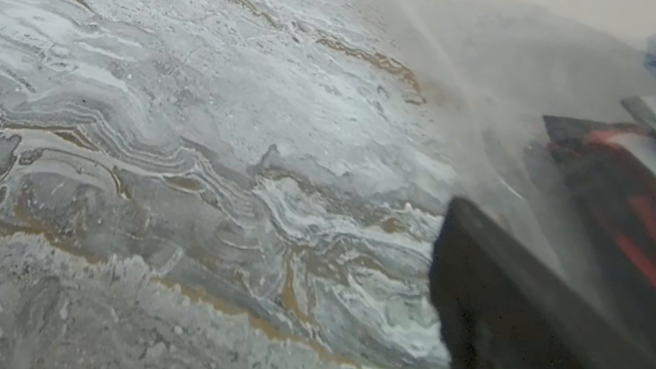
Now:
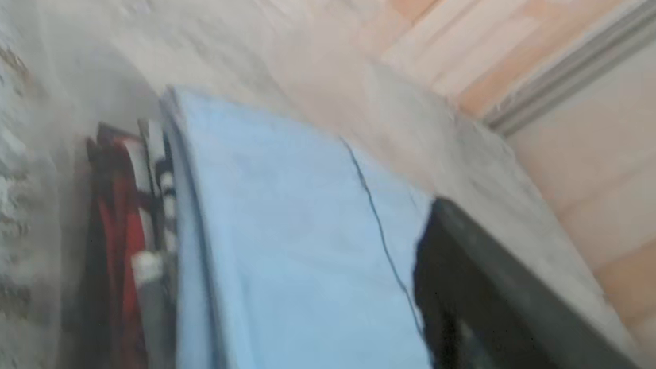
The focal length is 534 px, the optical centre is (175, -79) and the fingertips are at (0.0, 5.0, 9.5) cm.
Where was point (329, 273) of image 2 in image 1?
out of view
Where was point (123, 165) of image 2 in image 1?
[638, 177]
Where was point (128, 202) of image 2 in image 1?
out of view
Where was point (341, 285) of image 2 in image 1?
out of view
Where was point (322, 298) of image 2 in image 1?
out of view
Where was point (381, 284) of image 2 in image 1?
out of view
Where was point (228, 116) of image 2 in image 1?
out of view
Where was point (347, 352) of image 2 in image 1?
out of view
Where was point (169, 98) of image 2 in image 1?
out of view
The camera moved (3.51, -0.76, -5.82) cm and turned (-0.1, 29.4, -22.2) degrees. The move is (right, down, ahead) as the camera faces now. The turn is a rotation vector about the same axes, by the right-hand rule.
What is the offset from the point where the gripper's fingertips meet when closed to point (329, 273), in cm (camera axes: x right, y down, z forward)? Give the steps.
In image 1: out of view, so can't triangulate
Depth by eye ~ 24.9 cm
Right of the camera ~ 7.2 cm
Down from the camera ~ 15.3 cm
Offset = (right, down, depth) - fingertips = (7.2, 15.3, 24.9) - (0.0, 5.0, 9.5) = (7.2, 10.3, 15.4) cm
Between the fingers? no
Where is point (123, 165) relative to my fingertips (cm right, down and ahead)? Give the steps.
In image 1: (638, 177)
Lens distortion: small
Without the rotation = (638, 177) rotated by (0.1, -29.4, 22.2) degrees = (193, 205)
Parallax in x = 193 - 123 = 70 px
Pixels from centre = 193 - 175 = 18 px
Depth = (focal length * move right - pixels from centre * move ahead) / parallax = (534 * 3.51 - 18 * (-5.82)) / 70 = (1874.34 - (-104.76)) / 70 = 1979.1 / 70 = 28.3 cm
Right of the camera ~ -2.7 cm
Down from the camera ~ 12.1 cm
Offset = (right, down, depth) - fingertips = (-2.7, 12.1, 28.3) - (0.0, 5.0, 9.5) = (-2.7, 7.1, 18.8) cm
Between the fingers? no
